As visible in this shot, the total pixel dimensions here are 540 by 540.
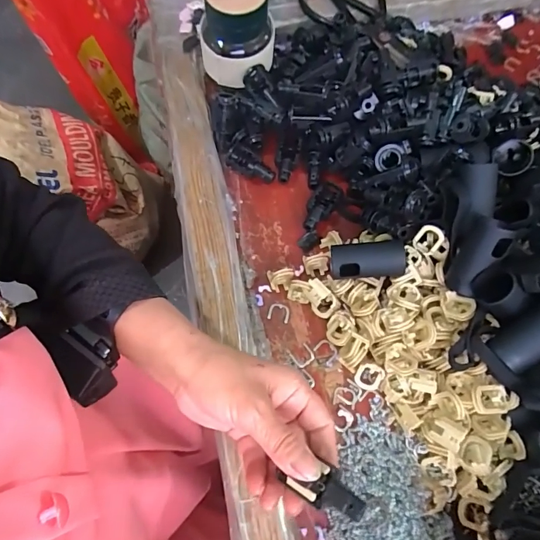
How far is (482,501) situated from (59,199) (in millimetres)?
390

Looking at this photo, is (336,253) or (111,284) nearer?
(111,284)

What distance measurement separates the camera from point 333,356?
1.184 ft

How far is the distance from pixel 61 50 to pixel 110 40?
0.100 metres

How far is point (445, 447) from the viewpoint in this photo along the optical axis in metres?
0.308

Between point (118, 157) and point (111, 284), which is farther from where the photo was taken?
point (118, 157)

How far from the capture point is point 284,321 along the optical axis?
1.220 ft

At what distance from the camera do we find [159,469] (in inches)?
13.38

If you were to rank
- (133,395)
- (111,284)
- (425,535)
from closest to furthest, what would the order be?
1. (111,284)
2. (425,535)
3. (133,395)

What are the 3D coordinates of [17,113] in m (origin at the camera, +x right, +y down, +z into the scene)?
(-0.472, -0.292, 0.725)

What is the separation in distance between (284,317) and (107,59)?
0.776 m

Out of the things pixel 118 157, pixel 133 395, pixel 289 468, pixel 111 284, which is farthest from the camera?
pixel 118 157

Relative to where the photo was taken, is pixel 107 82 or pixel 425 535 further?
pixel 107 82

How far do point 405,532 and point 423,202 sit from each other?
0.259m

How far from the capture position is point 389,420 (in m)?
0.341

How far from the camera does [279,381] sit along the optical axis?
252 millimetres

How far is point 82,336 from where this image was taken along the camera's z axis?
270 mm

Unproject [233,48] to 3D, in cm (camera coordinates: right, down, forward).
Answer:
(-3.8, -22.5, 40.4)

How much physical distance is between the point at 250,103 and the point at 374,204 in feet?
0.550

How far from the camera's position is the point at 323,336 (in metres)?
0.366

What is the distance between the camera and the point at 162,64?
0.462 meters

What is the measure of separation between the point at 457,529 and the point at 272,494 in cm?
16.8

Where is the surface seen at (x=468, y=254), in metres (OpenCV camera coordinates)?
(0.161, -0.013, 0.333)
